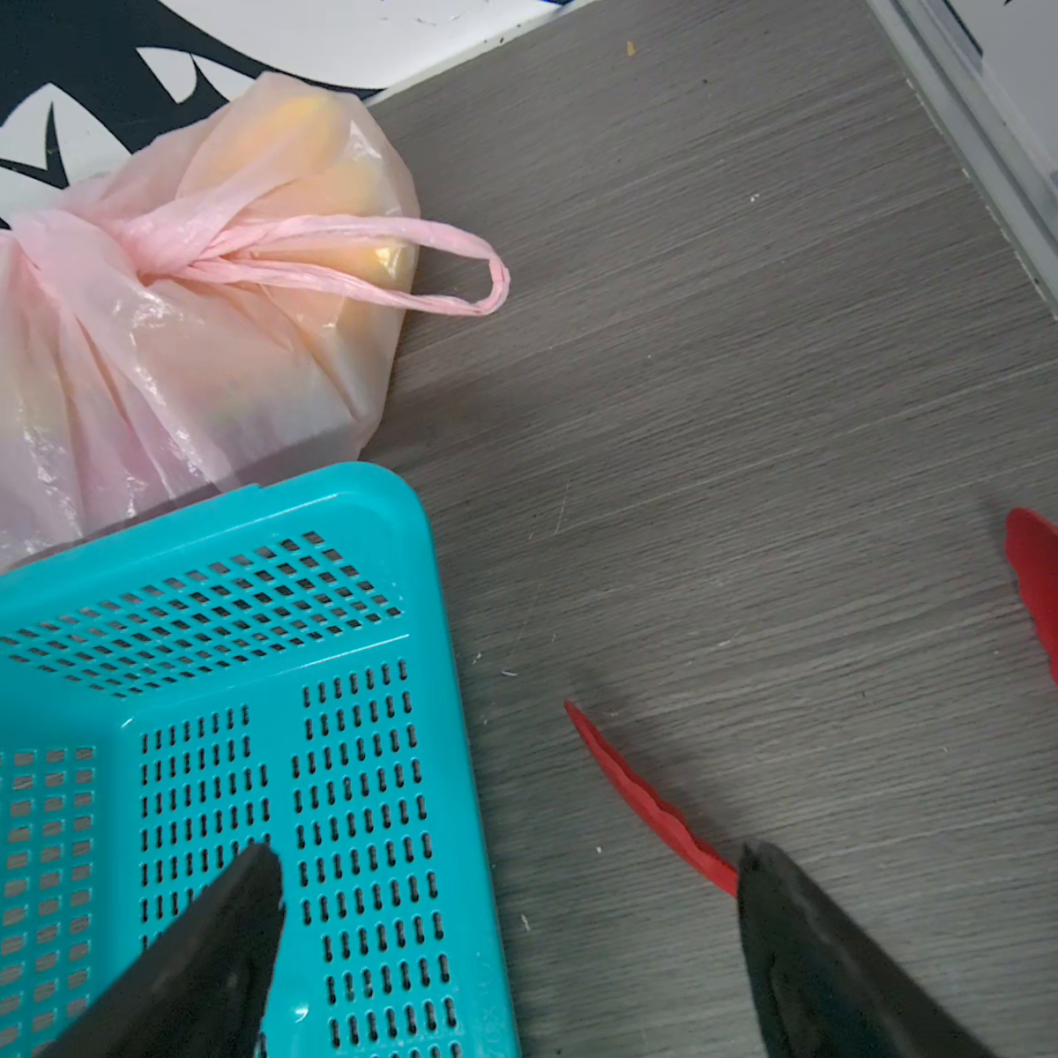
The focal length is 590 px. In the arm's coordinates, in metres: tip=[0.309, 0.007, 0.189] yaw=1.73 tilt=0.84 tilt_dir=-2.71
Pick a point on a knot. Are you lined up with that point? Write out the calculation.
Knot: pixel (144, 252)
Going straight down, the gripper lands at: (623, 800)
Offset right in the picture ≈ -0.180 m
Offset up in the picture ≈ 0.209 m
Picture right, in the arm's axes = (cos(yaw), sin(yaw)) = (cos(1.73), sin(1.73)) = (-0.159, 0.987)
Picture up, in the arm's axes = (-sin(yaw), cos(yaw)) = (-0.987, -0.159)
Move = offset right × picture right + offset up × picture up = -0.180 × (-0.159, 0.987) + 0.209 × (-0.987, -0.159) = (-0.178, -0.211) m
Goal = tip + move = (0.309, 0.007) + (-0.178, -0.211) = (0.131, -0.204) m
Distance to move = √((-0.178)² + (-0.211)²) = 0.276 m
Lined up (within 0.02 m)? 0.276 ≥ 0.02, so no
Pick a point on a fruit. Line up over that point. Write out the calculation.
Fruit: pixel (292, 129)
Going straight down, the gripper lands at: (623, 800)
Offset right in the picture ≈ -0.119 m
Offset up in the picture ≈ 0.264 m
Picture right, in the arm's axes = (cos(yaw), sin(yaw)) = (cos(1.73), sin(1.73)) = (-0.159, 0.987)
Picture up, in the arm's axes = (-sin(yaw), cos(yaw)) = (-0.987, -0.159)
Move = offset right × picture right + offset up × picture up = -0.119 × (-0.159, 0.987) + 0.264 × (-0.987, -0.159) = (-0.242, -0.159) m
Goal = tip + move = (0.309, 0.007) + (-0.242, -0.159) = (0.067, -0.152) m
Distance to move = √((-0.242)² + (-0.159)²) = 0.290 m
Lined up already (within 0.02 m)? 0.290 ≥ 0.02, so no
